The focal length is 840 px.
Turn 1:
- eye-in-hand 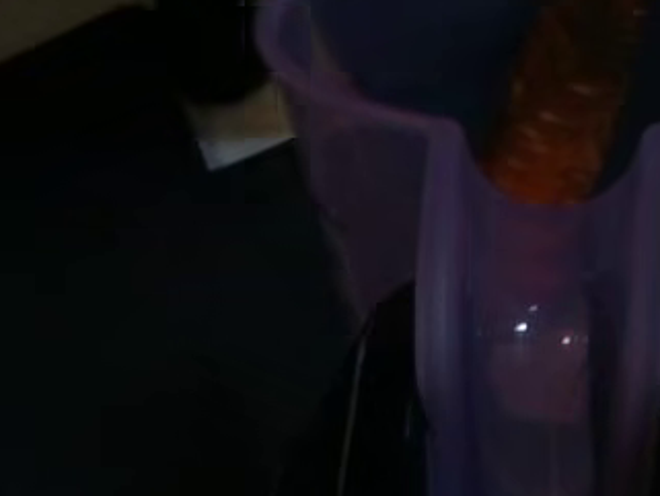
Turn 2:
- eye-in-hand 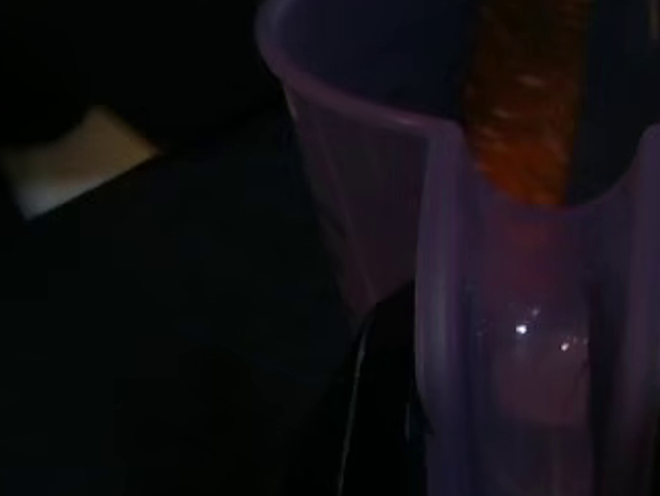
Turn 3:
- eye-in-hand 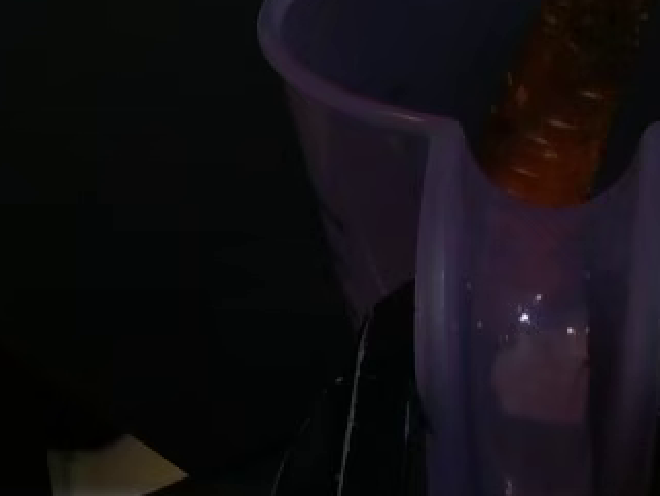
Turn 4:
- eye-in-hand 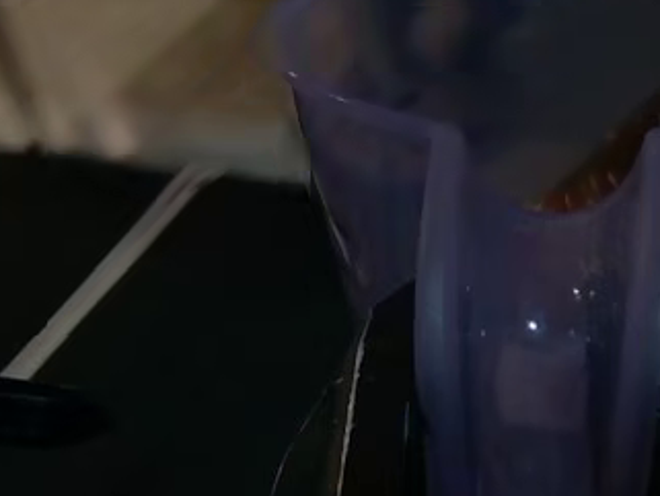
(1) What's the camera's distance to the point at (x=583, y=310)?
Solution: 0.082 m
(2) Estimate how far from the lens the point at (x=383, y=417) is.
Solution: 0.072 m
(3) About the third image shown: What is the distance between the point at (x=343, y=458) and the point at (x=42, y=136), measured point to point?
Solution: 0.282 m
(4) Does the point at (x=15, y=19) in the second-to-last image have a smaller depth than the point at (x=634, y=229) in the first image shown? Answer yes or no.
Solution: No
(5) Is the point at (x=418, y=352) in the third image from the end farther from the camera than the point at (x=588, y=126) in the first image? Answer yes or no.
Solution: No
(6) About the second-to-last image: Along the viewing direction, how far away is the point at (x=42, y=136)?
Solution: 0.326 m
